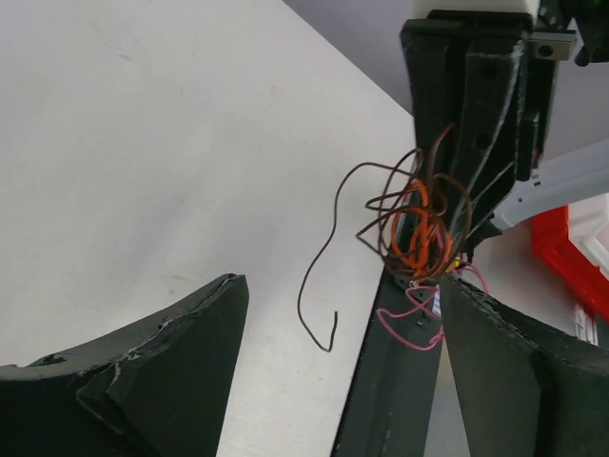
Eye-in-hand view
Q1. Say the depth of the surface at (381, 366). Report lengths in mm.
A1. Looks like 519 mm.

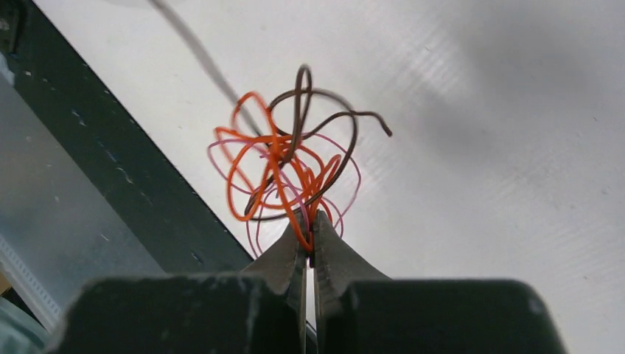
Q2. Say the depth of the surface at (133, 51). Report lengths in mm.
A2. Looks like 311 mm.

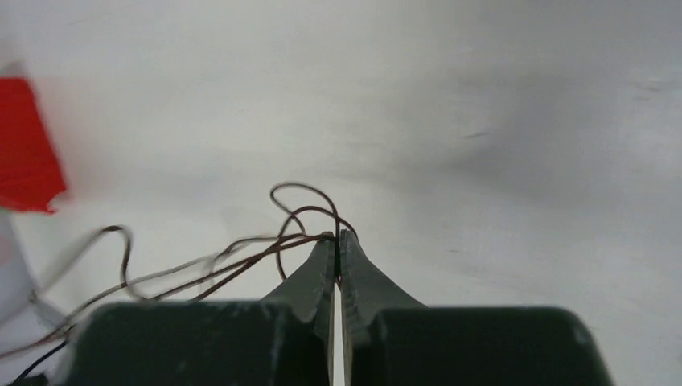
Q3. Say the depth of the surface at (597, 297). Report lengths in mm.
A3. Looks like 165 mm.

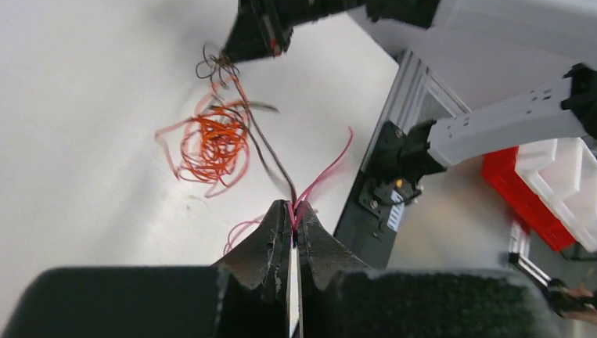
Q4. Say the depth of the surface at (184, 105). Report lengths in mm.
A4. Looks like 482 mm.

